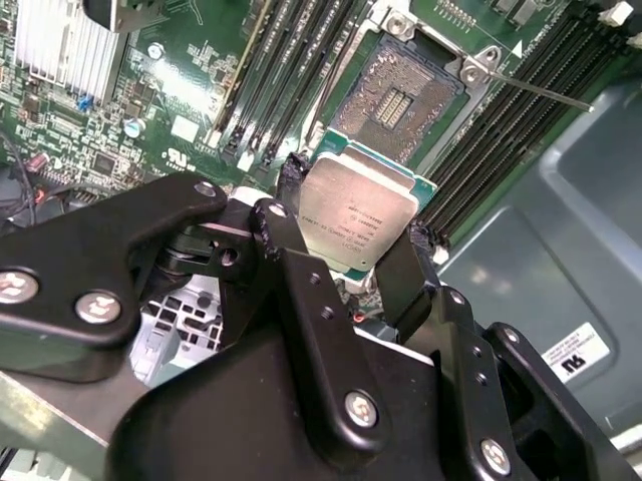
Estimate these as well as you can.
1. Is distance camera to the point at (301, 302) smaller than 5 cm? Format: JSON
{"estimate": false}
2. what is distance of the cpu @ (358, 212) to the camera
Use centimetres. A rough figure will do. Format: JSON
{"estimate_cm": 15}
3. What's the camera's distance to the point at (475, 188), in centimetres? A rough figure will do. Format: JSON
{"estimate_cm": 24}
